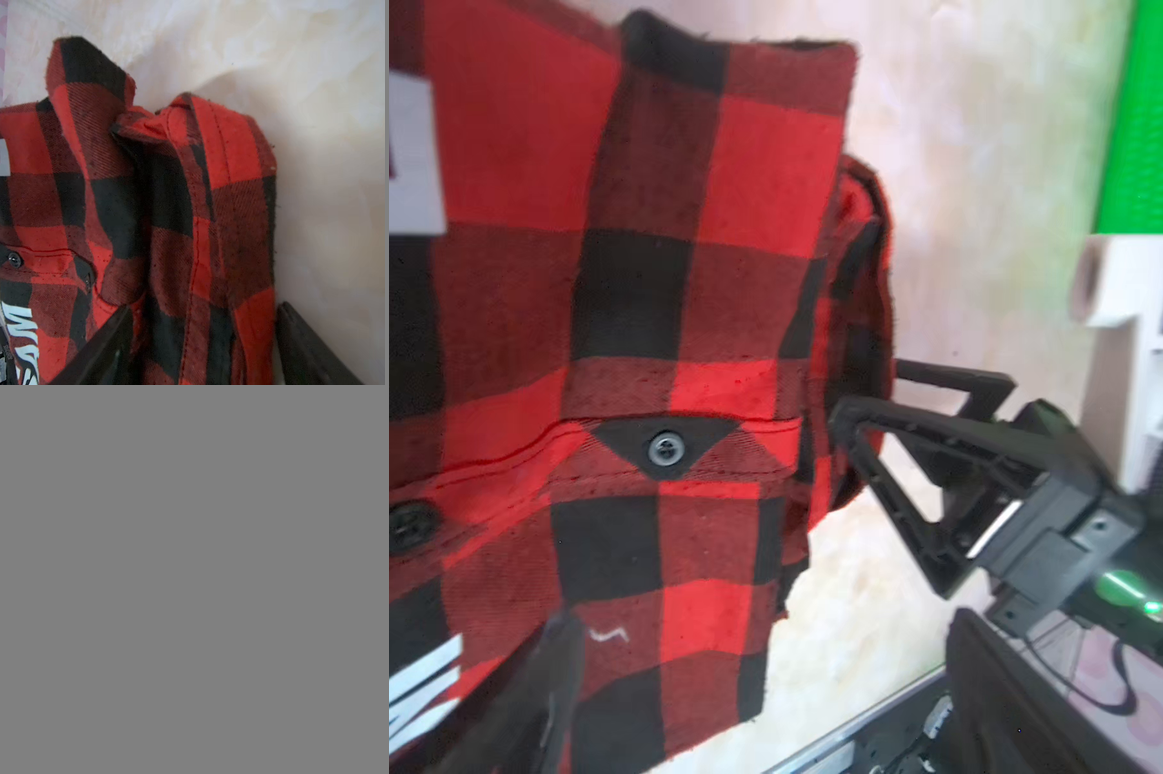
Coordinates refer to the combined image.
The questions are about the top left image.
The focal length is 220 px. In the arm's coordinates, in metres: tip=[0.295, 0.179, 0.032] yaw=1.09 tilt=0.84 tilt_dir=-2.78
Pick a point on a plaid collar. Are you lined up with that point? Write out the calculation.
Plaid collar: pixel (90, 66)
Where the gripper would land if lowered vertically: (205, 312)
Gap right in the picture ≈ -0.036 m
Gap up in the picture ≈ 0.103 m
Picture right, in the arm's axes = (cos(yaw), sin(yaw)) = (cos(1.09), sin(1.09)) = (0.462, 0.887)
Picture up, in the arm's axes = (-sin(yaw), cos(yaw)) = (-0.887, 0.462)
Move = gap right × picture right + gap up × picture up = -0.036 × (0.462, 0.887) + 0.103 × (-0.887, 0.462) = (-0.108, 0.016) m
Goal = tip + move = (0.295, 0.179) + (-0.108, 0.016) = (0.187, 0.195) m
Distance to move = √((-0.108)² + 0.016²) = 0.109 m
Lined up (within 0.02 m)? 0.109 ≥ 0.02, so no
